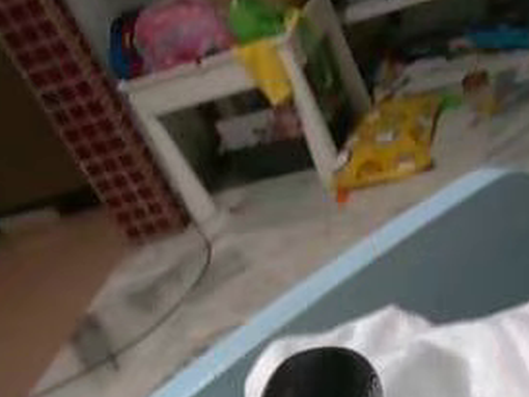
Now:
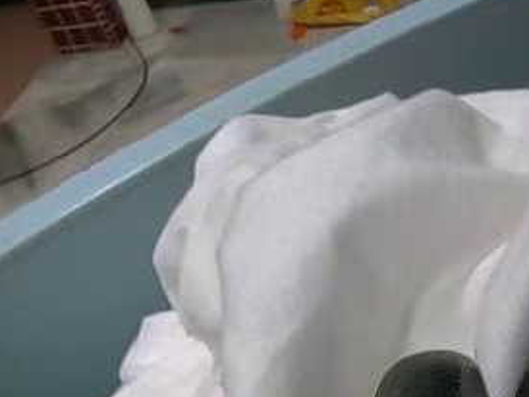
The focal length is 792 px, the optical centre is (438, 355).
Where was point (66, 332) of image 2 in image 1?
out of view
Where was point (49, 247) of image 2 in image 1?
out of view
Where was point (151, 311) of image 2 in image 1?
out of view
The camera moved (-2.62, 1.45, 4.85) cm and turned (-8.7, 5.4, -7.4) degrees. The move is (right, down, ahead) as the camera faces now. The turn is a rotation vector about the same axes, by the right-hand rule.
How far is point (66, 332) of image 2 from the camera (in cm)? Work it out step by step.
In image 1: out of view, so can't triangulate
Estimated depth ~ 30.1 cm
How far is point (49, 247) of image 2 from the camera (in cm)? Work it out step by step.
In image 1: out of view, so can't triangulate
Estimated depth ~ 28.9 cm
